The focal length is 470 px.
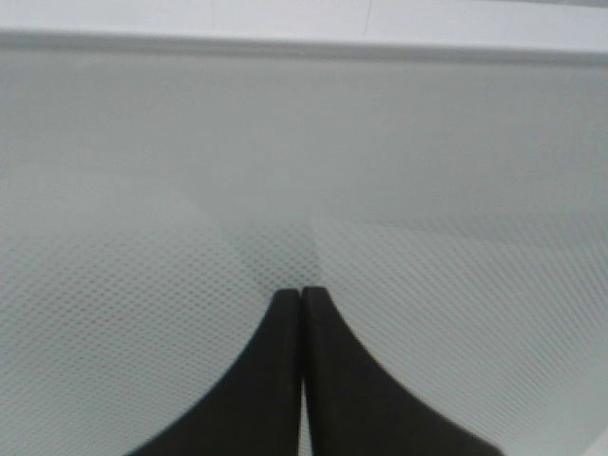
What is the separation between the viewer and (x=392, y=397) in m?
0.07

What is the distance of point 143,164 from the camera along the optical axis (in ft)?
0.40

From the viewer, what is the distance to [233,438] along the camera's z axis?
62 millimetres

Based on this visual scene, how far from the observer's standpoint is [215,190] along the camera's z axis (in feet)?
0.41

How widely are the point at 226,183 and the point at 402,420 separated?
78 millimetres

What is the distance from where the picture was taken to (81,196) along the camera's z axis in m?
0.12

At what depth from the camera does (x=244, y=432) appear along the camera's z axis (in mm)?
63

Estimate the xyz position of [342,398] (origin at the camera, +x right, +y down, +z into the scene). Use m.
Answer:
(0.006, 0.029, 0.072)

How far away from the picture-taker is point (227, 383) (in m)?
0.08

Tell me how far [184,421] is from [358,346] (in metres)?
0.04

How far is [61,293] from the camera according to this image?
0.426 ft

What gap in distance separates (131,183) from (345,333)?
0.07 m

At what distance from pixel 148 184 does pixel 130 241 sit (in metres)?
0.02

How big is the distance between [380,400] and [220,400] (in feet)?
0.08

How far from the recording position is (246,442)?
2.38 inches

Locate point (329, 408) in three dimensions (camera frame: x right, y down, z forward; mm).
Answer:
(4, 29, 69)

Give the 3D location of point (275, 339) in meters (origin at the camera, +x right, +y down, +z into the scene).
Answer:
(-0.005, 0.026, 0.091)
